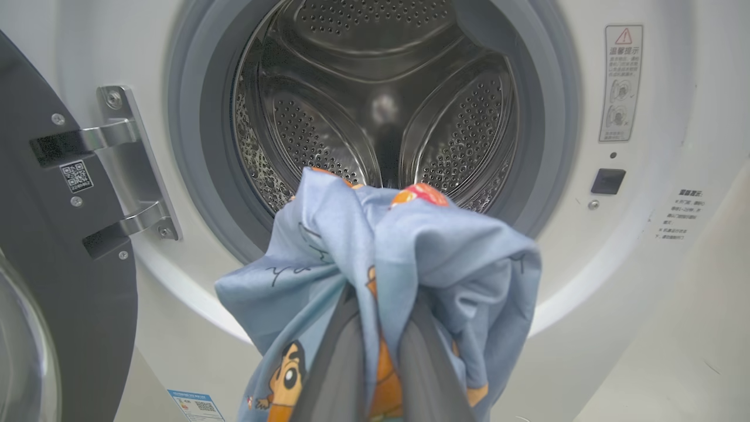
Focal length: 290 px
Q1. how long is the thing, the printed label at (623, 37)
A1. 8 cm

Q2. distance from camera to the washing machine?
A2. 20 cm

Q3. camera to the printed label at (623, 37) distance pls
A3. 18 cm

